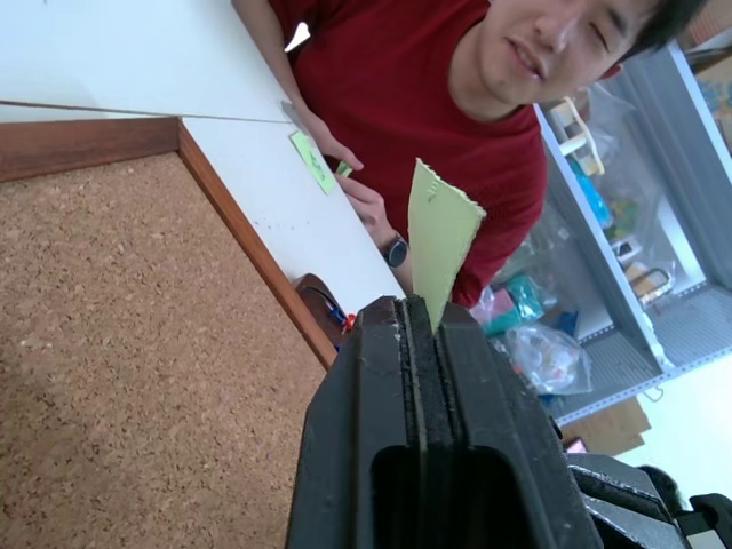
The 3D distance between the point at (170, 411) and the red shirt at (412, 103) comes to 57.1 cm.
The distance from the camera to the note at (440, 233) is 8.8 cm.
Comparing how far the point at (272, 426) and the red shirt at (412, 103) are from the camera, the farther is the red shirt at (412, 103).
